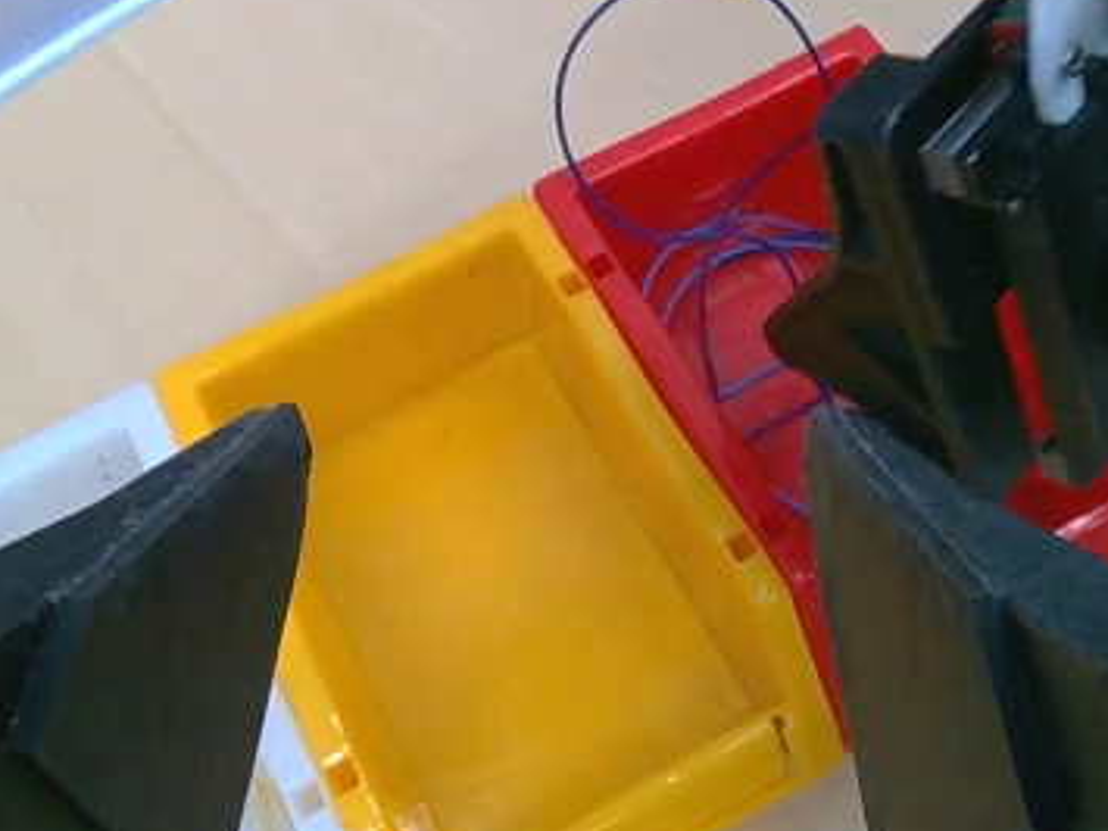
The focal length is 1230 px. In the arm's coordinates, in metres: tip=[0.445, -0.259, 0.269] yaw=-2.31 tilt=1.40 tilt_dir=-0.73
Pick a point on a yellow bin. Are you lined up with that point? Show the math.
Yellow bin: pixel (547, 670)
Spot straight below the gripper: (621, 752)
Gap right in the image ≈ -0.022 m
Gap up in the image ≈ 0.024 m
Image right, in the arm's axes = (cos(yaw), sin(yaw)) = (cos(-2.31), sin(-2.31)) = (-0.674, -0.739)
Image up, in the arm's axes = (-sin(yaw), cos(yaw)) = (0.739, -0.674)
Move = gap right × image right + gap up × image up = -0.022 × (-0.674, -0.739) + 0.024 × (0.739, -0.674) = (0.033, 0.000) m
New position = tip + move = (0.445, -0.259) + (0.033, 0.000) = (0.478, -0.259) m
Distance to move = √(0.033² + 0.000²) = 0.033 m
Lined up (within 0.02 m)? 0.033 ≥ 0.02, so no
